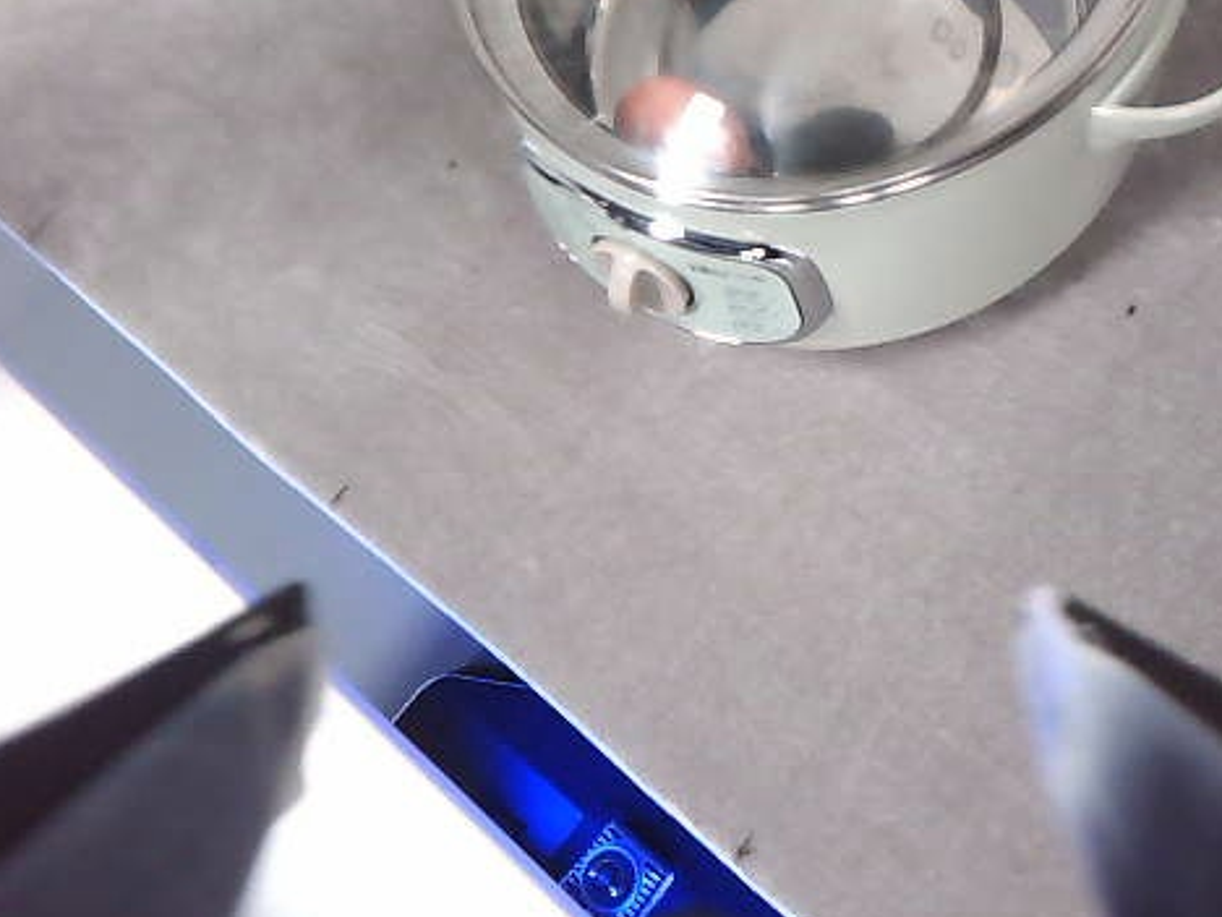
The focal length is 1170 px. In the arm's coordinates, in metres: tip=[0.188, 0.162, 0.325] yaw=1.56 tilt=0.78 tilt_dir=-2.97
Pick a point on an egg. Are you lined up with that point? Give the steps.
Egg: pixel (674, 118)
Where the gripper would land, going straight down: (815, 791)
Offset right in the image ~ -0.042 m
Offset up in the image ~ 0.245 m
Image right, in the arm's axes = (cos(yaw), sin(yaw)) = (cos(1.56), sin(1.56)) = (0.011, 1.000)
Image up, in the arm's axes = (-sin(yaw), cos(yaw)) = (-1.000, 0.011)
Move = offset right * image right + offset up * image up = -0.042 * (0.011, 1.000) + 0.245 * (-1.000, 0.011) = (-0.245, -0.039) m
Goal = tip + move = (0.188, 0.162) + (-0.245, -0.039) = (-0.057, 0.123) m
Length of the move = sqrt((-0.245)**2 + (-0.039)**2) = 0.248 m
Lined up (within 0.02 m)? 0.248 >= 0.02, so no
